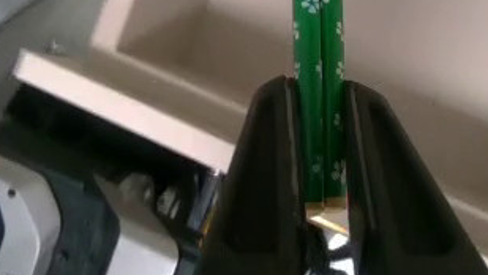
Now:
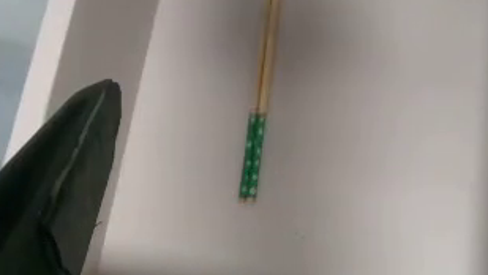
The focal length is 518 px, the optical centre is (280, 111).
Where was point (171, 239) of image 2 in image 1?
out of view
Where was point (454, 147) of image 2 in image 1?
out of view
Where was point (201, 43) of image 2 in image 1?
out of view
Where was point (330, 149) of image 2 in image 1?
out of view
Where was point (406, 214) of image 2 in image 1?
out of view
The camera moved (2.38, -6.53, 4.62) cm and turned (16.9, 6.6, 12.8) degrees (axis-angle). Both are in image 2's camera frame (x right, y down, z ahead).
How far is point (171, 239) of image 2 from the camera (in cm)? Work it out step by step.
Match in image 1: out of view, so can't triangulate
Estimated depth ≈ 42.5 cm
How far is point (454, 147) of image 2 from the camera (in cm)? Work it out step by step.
Match in image 1: out of view, so can't triangulate
Estimated depth ≈ 44.0 cm
